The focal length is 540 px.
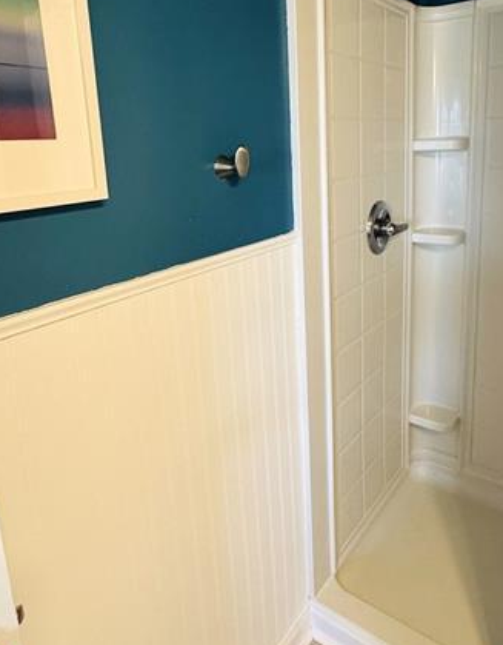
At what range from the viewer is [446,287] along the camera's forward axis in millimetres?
2074

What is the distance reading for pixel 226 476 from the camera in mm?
1272

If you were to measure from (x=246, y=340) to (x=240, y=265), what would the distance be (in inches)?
7.1

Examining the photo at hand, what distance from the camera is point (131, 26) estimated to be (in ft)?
2.89

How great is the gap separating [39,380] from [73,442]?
0.43 ft

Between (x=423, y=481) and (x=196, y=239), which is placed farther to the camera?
(x=423, y=481)

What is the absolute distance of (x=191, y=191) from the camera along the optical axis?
1.05 meters

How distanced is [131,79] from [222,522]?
96cm

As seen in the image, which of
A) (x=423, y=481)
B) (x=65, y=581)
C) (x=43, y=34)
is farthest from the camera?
(x=423, y=481)

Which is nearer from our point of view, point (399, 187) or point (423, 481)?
point (399, 187)

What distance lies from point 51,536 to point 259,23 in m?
1.08

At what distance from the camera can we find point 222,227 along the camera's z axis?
3.70 feet

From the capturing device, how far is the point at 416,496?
88.4 inches

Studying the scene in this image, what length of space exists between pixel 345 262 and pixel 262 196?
0.46 m

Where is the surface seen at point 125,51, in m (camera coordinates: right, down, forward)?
(-0.21, -0.46, 0.88)

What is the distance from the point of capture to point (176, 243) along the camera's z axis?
3.39 feet

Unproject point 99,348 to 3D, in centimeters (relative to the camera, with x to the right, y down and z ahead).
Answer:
(-25, 4, 93)

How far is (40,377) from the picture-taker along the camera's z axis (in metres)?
0.86

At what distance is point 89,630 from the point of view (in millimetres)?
1027

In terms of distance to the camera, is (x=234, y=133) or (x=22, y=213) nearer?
(x=22, y=213)

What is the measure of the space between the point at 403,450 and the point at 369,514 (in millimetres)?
338

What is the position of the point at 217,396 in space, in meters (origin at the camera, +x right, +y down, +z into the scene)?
(-0.07, 0.15, 1.20)

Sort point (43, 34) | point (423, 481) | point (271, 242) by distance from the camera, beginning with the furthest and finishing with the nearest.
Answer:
point (423, 481), point (271, 242), point (43, 34)
